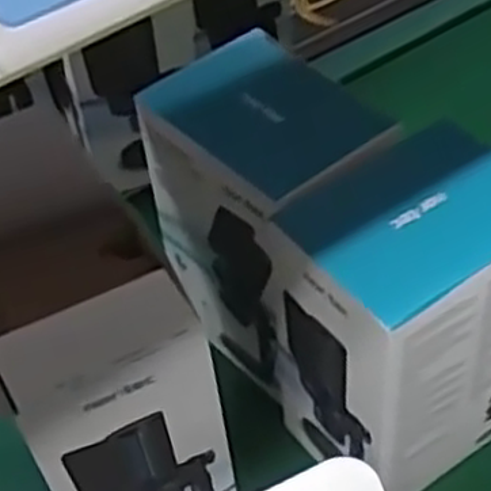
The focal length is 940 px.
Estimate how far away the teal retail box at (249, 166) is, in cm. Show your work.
Endpoints: (334, 81), (210, 339)
Real size ≈ 21.4 cm
Size in pixels = √((334 − 210)² + (339 − 81)²) = 286 px
Depth = focal length × real size / size in pixels = 940 × 21.4 / 286 = 70.3 cm
